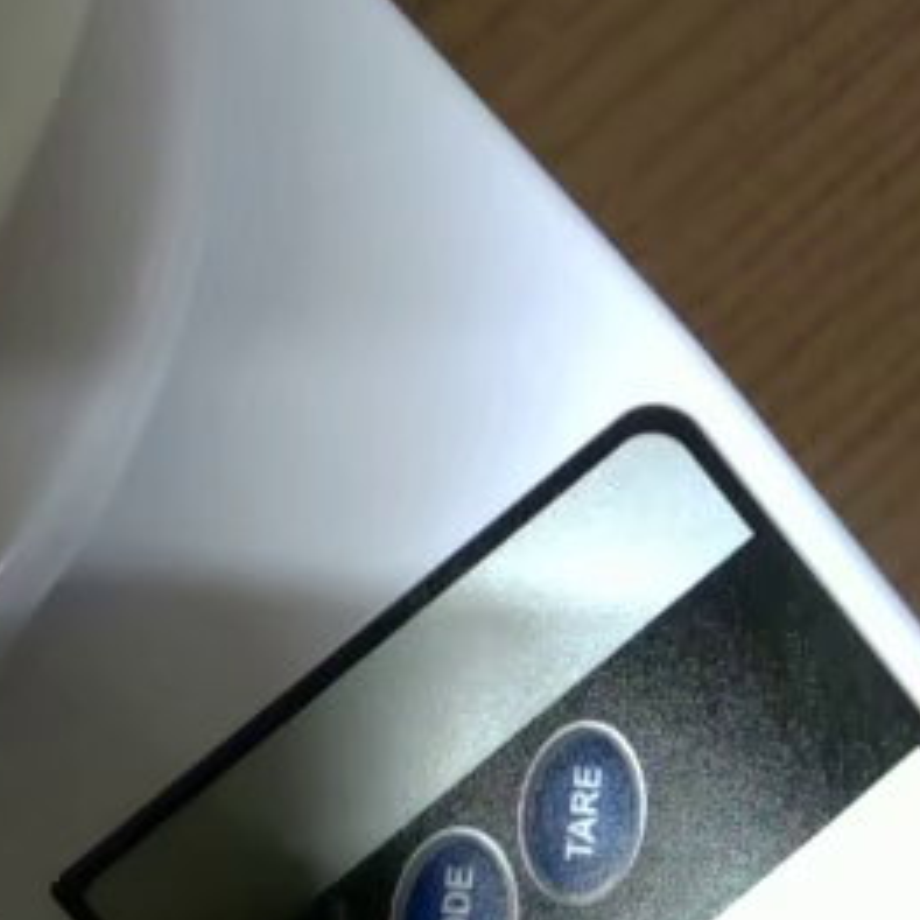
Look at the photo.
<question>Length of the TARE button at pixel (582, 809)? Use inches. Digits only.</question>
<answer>0.6</answer>
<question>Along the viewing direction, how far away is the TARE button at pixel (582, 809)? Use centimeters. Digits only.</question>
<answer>9.6</answer>
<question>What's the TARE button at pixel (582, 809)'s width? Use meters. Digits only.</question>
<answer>0.011</answer>
